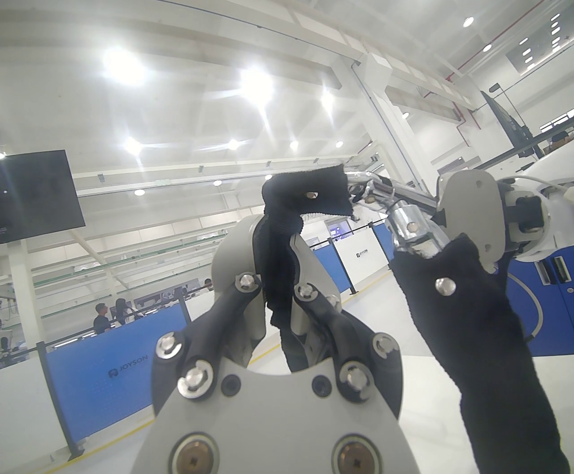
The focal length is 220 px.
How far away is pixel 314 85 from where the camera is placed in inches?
187.50

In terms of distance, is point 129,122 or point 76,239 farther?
point 76,239

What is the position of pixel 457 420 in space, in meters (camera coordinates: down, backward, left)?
(0.317, -0.335, -0.309)

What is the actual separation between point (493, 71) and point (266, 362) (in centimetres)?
930.0

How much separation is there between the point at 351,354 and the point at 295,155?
6348mm

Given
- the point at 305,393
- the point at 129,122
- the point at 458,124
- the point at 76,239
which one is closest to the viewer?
the point at 305,393

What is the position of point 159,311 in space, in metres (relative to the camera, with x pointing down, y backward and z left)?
(0.926, -2.629, 1.484)

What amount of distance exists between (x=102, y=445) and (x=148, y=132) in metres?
4.52

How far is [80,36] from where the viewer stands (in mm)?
2451

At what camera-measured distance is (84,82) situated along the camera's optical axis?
113.10 inches

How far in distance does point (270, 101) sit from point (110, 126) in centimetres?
306.8

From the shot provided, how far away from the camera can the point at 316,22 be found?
3639 mm

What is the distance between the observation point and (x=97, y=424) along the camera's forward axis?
6.745 feet

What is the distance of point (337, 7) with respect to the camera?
3.70 metres

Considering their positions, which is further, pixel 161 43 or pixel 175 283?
pixel 175 283

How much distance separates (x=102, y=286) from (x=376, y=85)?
8.13 m

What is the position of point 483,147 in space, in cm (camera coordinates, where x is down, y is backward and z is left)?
(-284.8, -636.1, -648.3)

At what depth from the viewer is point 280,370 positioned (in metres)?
2.25

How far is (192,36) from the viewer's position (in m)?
3.11

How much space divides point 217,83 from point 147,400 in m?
4.90

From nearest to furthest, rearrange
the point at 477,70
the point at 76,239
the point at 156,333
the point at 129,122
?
the point at 156,333 < the point at 129,122 < the point at 76,239 < the point at 477,70

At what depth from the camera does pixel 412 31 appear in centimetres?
451.2

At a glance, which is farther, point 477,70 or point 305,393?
point 477,70
